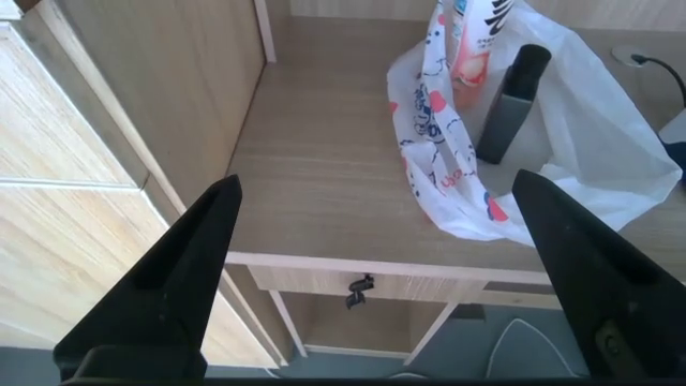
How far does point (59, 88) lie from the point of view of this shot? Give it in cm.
About 19.2 cm.
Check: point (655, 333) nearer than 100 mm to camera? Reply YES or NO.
YES.
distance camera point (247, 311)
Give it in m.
About 0.543 m.
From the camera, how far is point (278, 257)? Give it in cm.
About 36.3 cm.
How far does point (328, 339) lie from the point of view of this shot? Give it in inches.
About 33.3 in.
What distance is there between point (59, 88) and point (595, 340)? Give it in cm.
About 26.2 cm.
